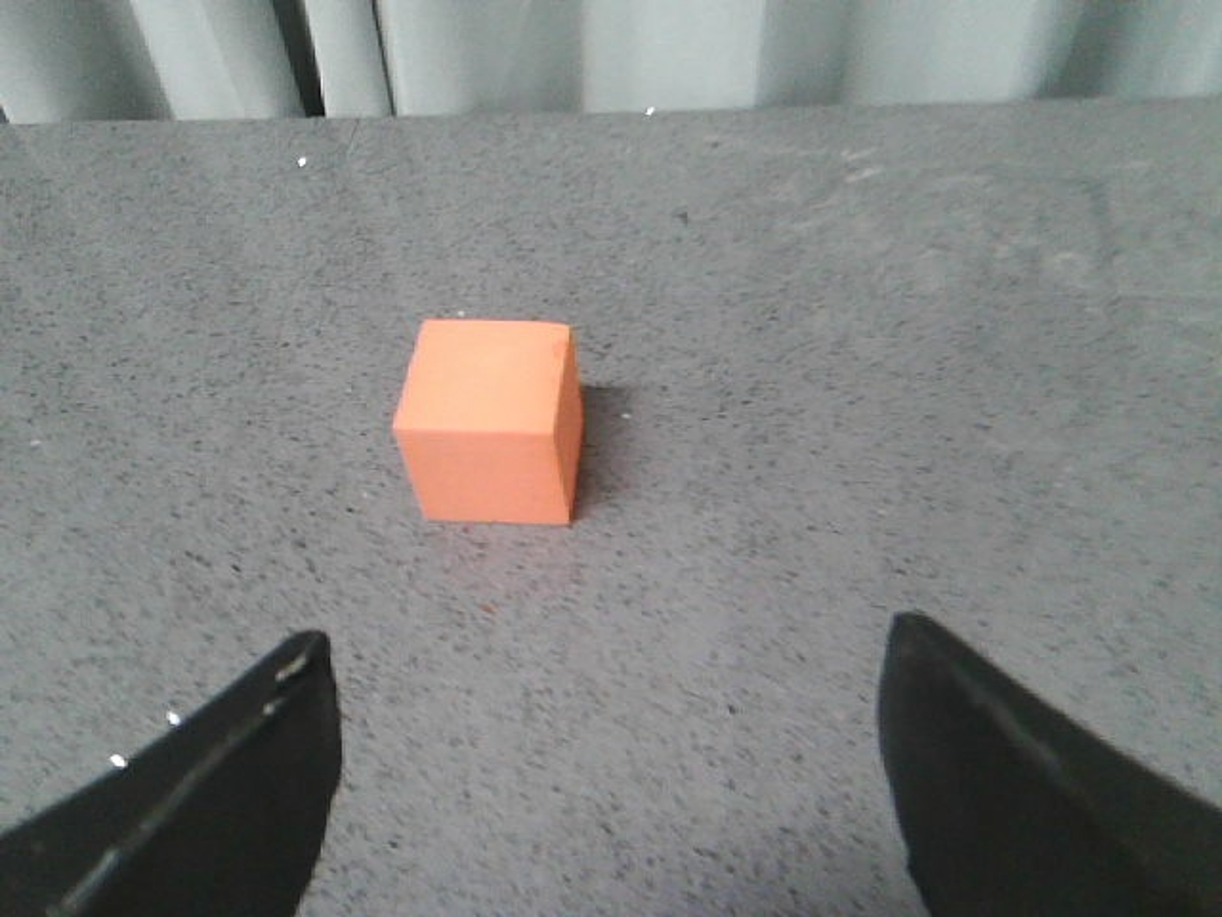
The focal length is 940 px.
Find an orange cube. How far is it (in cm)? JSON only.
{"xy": [489, 405], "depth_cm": 35.3}
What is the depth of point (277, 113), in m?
0.607
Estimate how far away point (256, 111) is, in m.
0.603
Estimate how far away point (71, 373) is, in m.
0.459
